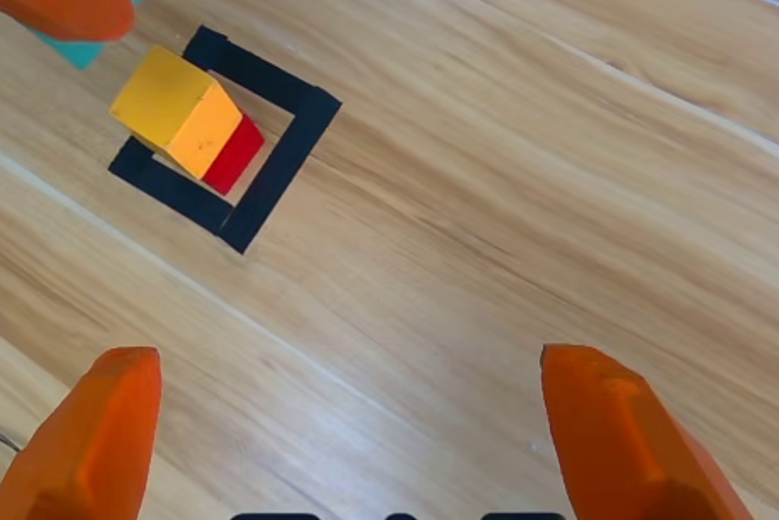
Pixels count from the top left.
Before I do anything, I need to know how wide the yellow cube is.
53 mm.
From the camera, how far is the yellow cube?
307 mm.
